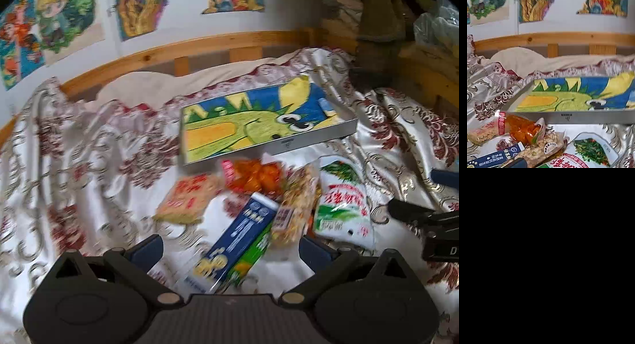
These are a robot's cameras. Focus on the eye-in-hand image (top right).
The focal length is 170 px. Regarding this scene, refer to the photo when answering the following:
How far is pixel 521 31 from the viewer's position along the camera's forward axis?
0.862 m

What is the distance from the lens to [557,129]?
363 millimetres

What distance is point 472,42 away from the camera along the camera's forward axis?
0.839m

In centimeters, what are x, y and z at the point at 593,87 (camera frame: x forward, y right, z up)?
(56.1, 13.7, -0.9)

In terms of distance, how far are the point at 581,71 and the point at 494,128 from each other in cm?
39.5

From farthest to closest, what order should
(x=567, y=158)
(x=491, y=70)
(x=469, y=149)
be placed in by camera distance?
1. (x=491, y=70)
2. (x=469, y=149)
3. (x=567, y=158)

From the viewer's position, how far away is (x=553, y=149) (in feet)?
0.914

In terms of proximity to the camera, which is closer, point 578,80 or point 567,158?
point 567,158

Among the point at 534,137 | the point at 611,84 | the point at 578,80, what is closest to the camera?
the point at 534,137

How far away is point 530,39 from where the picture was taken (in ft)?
2.636

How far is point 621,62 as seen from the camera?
2.107ft

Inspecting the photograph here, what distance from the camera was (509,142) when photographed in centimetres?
34.5

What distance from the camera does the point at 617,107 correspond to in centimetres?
41.7

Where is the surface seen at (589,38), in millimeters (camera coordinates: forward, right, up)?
(743, 160, 206)

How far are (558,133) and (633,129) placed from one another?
157mm

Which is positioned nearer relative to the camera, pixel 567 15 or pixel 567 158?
pixel 567 158

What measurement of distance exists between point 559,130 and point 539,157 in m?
0.102

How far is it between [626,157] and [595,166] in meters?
0.058

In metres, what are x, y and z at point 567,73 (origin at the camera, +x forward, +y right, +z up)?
(0.655, 0.061, 0.038)

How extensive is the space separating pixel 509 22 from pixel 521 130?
68.5 centimetres

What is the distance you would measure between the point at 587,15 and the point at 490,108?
583 millimetres

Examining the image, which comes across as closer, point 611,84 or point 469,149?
point 469,149

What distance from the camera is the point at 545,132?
1.180ft
